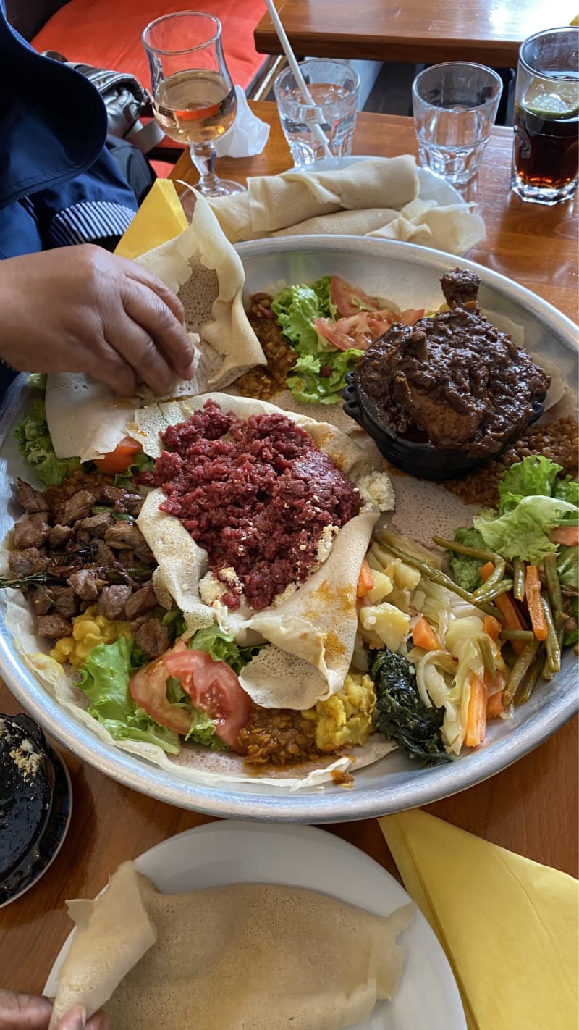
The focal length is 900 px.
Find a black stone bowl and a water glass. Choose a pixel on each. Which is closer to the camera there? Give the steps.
Black stone bowl: pixel (415, 450), depth ~ 62.4 cm
Water glass: pixel (454, 117), depth ~ 75.7 cm
Depths: 62.4 < 75.7
Answer: black stone bowl
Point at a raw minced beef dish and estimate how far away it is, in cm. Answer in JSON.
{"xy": [253, 497], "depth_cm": 64.3}
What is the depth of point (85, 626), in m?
0.601
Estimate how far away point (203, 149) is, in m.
0.779
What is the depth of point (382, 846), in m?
0.526
